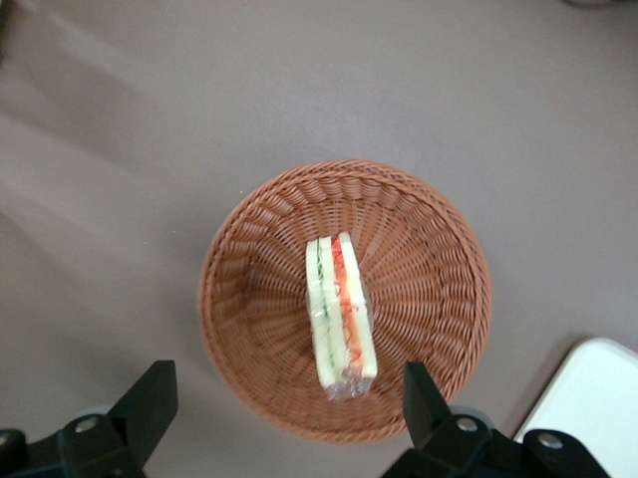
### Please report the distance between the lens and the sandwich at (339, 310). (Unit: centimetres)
~35.0 cm

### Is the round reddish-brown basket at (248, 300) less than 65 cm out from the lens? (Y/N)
Y

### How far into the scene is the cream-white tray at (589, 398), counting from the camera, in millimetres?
~447 mm

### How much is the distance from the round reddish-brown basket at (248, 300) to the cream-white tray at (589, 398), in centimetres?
~41.1 cm

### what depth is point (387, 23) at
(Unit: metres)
~0.408 m

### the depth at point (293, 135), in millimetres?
~422 mm

